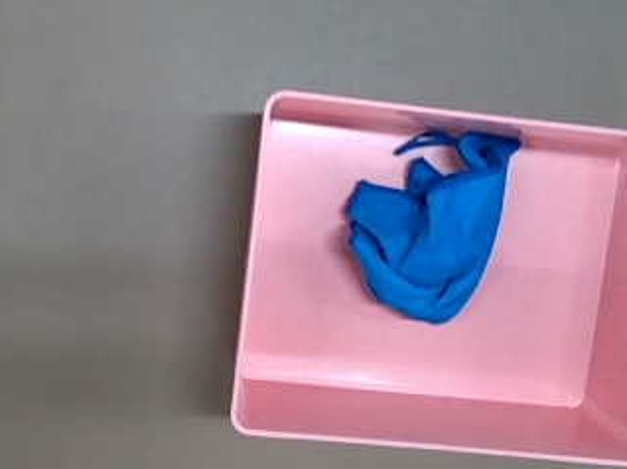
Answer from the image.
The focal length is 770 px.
The spot at pixel <255, 12> appears at a camera distance of 60.3 centimeters.
Along the camera's viewing axis, the spot at pixel <229, 215> is 61.9 centimeters out.
Along the camera's viewing axis, the spot at pixel <219, 40> is 60.1 centimeters out.
The distance between the lens and the spot at pixel <273, 324> is 63.6 centimeters.
The depth of the spot at pixel <237, 284> is 62.7 centimeters.
The real-world distance between the spot at pixel <237, 284> and the spot at pixel <221, 430> is approximately 12.5 centimeters.
In the real scene, the spot at pixel <273, 324> and the spot at pixel <219, 40> are separated by 23.5 centimeters, point to point.
The spot at pixel <221, 430> lies at roughly 64.1 centimeters from the camera.
